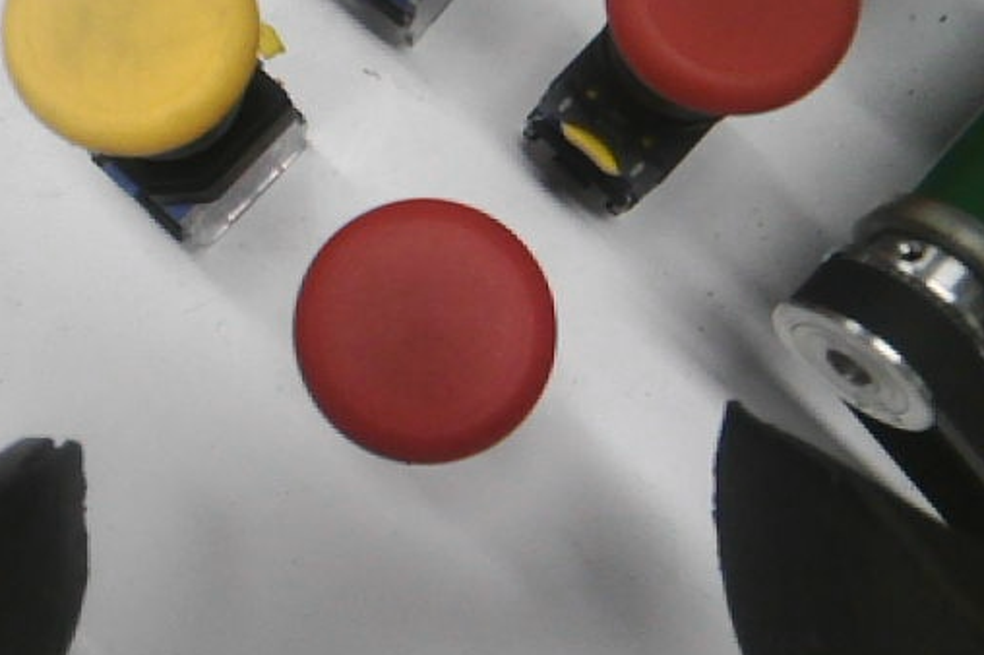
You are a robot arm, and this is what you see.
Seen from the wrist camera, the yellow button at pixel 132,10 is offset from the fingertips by 38 millimeters to the left.
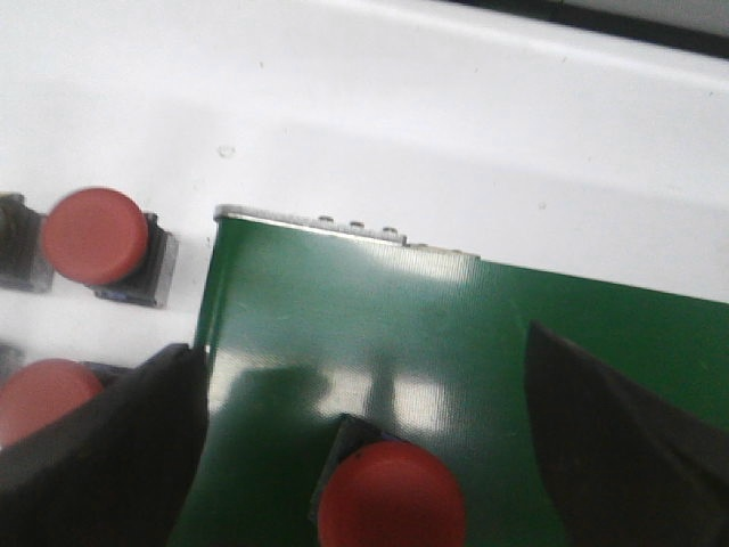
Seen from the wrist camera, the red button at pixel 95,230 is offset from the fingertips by 103 millimeters to the left.
